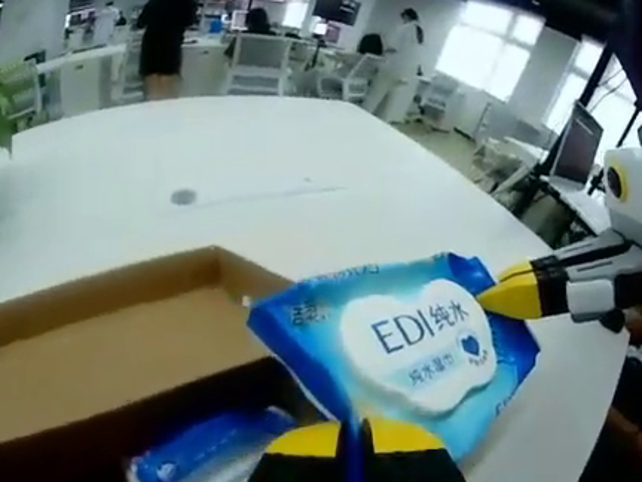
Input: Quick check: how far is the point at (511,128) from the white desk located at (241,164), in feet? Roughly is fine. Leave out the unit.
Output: 15
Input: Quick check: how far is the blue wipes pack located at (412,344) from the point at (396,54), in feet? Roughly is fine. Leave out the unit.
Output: 12
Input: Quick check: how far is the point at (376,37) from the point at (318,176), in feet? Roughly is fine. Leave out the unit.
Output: 10
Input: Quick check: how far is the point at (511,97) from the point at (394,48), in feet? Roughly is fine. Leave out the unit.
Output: 7
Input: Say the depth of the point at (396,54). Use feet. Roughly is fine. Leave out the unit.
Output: 10
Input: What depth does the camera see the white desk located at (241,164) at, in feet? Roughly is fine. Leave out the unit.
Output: 2
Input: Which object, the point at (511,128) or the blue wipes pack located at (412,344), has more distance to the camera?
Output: point at (511,128)
